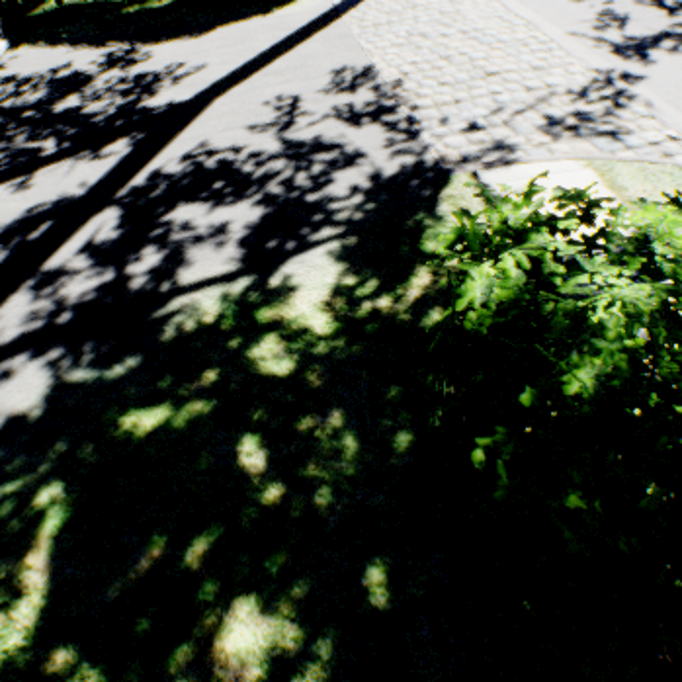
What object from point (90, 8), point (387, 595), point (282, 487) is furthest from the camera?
point (90, 8)

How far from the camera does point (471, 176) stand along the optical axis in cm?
769

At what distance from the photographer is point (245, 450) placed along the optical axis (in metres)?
5.06

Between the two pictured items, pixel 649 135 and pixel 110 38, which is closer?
pixel 649 135

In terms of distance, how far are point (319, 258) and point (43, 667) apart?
171 inches

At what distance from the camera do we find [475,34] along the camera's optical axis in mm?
11389

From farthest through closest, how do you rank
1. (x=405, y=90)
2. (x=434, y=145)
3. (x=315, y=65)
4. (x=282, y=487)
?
(x=315, y=65), (x=405, y=90), (x=434, y=145), (x=282, y=487)

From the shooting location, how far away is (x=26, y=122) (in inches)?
394

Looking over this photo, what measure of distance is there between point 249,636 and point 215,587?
1.27ft

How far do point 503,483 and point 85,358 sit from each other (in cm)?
459

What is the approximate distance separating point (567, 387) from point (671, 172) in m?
6.12

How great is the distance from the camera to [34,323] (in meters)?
6.27

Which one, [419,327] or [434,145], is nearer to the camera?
[419,327]

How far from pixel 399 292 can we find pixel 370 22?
346 inches

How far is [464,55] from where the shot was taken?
1070 centimetres

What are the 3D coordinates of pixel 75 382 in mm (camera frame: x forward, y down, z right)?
(5664, 356, -2454)

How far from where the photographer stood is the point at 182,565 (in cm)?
442

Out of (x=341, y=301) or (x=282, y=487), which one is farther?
(x=341, y=301)

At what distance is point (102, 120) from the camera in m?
9.85

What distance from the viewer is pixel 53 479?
16.2 ft

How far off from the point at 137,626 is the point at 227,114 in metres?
7.83

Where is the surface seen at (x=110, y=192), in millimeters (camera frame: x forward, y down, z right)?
(8107, -2035, -3149)

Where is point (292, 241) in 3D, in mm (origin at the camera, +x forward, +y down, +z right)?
(7065, -1169, -577)
